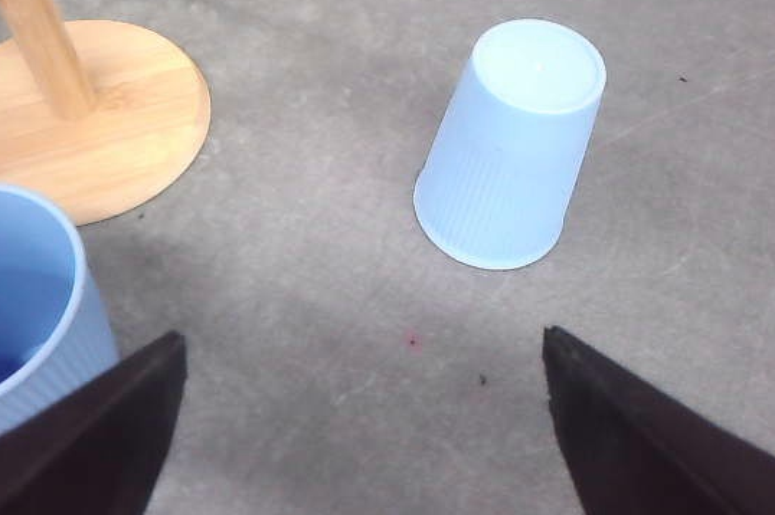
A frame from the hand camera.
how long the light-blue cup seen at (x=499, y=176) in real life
Approximately 12.5 cm.
